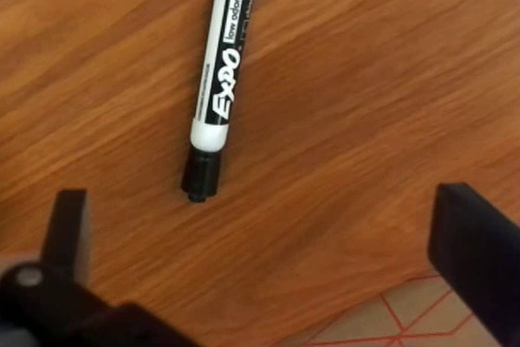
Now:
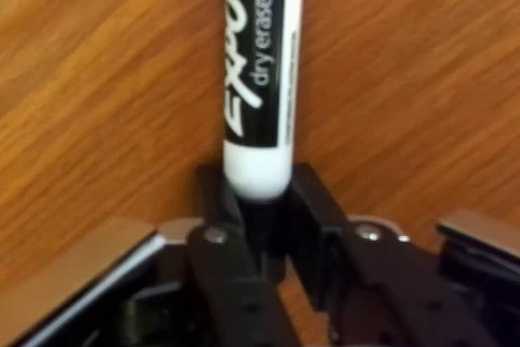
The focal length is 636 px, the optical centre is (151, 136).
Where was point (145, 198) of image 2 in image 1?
[181, 154]
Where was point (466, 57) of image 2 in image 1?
[363, 105]
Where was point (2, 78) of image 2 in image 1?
[117, 76]
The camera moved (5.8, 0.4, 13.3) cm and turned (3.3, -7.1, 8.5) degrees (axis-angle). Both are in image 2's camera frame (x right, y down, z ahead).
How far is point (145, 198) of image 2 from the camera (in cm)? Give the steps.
Same point in image 1: (181, 154)
Lens distortion: small
Without the rotation = (181, 154) rotated by (-3.3, 7.1, -8.5) degrees = (266, 181)
Disparity in x = 266 - 145 = 121 px
Pixels from centre = 266 - 151 = 115 px
Depth = (focal length * move right - pixels from centre * move ahead) / disparity = (636 * 5.8 - 115 * 13.3) / 121 = (3688.8 - 1529.5) / 121 = 2159.3 / 121 = 17.8 cm
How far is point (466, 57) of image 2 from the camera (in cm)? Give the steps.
Same point in image 1: (363, 105)
Lens distortion: small
Without the rotation = (363, 105) rotated by (-3.3, 7.1, -8.5) degrees = (449, 102)
Disparity in y = 102 - 57 = 45 px
Pixels from centre = 102 - 136 = -34 px
Depth = (focal length * move down - pixels from centre * move ahead) / disparity = (636 * 0.4 - (-34) * 13.3) / 45 = (254.4 - (-452.2)) / 45 = 706.6 / 45 = 15.7 cm
